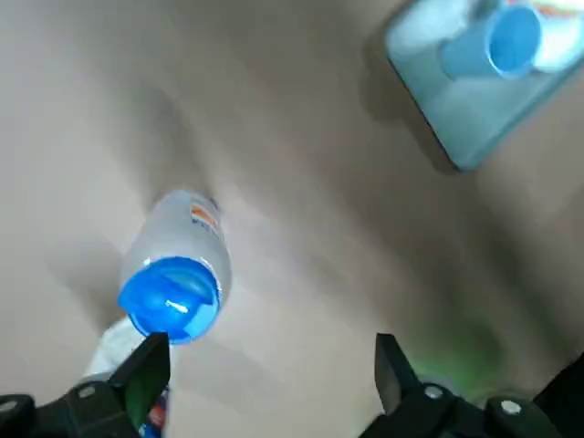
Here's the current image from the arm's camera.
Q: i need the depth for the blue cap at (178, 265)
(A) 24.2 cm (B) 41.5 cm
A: (A) 24.2 cm
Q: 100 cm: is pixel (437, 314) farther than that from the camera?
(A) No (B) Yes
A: (A) No
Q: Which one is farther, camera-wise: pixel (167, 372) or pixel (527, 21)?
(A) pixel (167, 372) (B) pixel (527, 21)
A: (B) pixel (527, 21)
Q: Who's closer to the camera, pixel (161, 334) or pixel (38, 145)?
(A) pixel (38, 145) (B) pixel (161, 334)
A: (B) pixel (161, 334)
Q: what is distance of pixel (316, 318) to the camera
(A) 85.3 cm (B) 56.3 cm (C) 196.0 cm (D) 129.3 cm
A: (B) 56.3 cm
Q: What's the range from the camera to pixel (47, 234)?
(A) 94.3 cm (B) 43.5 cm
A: (B) 43.5 cm
